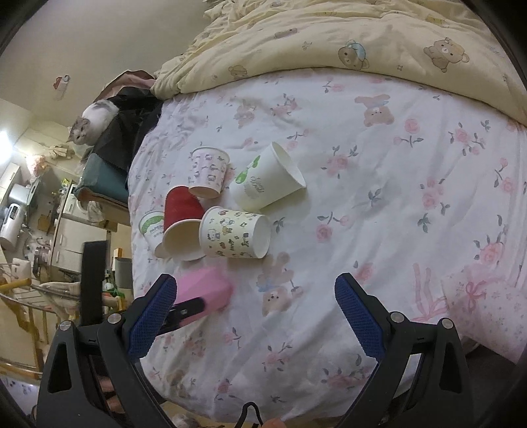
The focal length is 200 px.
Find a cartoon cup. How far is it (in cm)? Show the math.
Pixel: (227, 232)
Opposite edges: (199, 230), (270, 235)
Size in the image = sqrt((270 - 199)**2 + (235 - 230)**2) = 71 px
True size ~ 8.8 cm
Distance = focal length * true size / size in the image = 200 * 8.8 / 71 = 24.8 cm
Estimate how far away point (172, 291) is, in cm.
10.6
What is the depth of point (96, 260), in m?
0.137
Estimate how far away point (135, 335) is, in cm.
6.2
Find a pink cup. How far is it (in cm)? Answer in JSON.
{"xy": [206, 282], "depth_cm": 25.3}
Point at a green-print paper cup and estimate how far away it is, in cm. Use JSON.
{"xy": [151, 225], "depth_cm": 36.0}
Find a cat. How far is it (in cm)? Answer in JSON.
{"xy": [97, 118], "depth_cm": 62.7}
